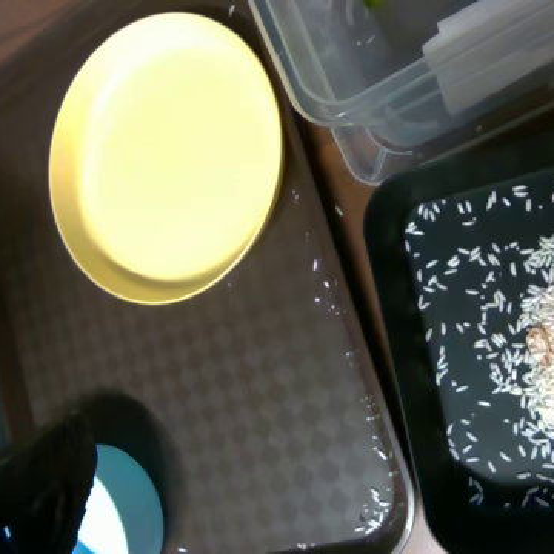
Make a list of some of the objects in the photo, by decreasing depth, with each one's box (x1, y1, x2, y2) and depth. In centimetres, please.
- yellow bowl: [49, 14, 283, 305]; 33.2 cm
- teal cup: [74, 445, 165, 554]; 29.9 cm
- brown nut: [526, 328, 554, 368]; 24.8 cm

